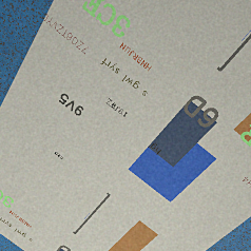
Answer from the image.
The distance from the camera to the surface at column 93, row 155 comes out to 272 millimeters.
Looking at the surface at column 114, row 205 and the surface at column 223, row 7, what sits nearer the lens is the surface at column 223, row 7.
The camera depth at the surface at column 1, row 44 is 259 millimeters.
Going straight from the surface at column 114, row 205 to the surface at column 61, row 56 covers 128 millimeters.
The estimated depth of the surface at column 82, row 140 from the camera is 270 millimeters.
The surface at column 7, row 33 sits 255 millimeters from the camera.
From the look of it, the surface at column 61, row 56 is 250 millimeters from the camera.
